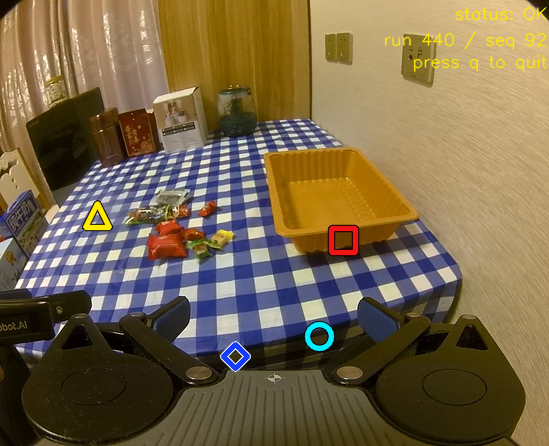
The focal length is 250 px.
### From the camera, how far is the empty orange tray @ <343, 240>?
14.7 inches

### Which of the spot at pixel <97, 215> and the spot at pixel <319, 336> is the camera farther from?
the spot at pixel <97, 215>

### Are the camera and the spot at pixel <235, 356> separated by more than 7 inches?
yes

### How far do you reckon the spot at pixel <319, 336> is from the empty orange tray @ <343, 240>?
5.8 inches

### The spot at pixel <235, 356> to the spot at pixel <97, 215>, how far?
19.3 inches

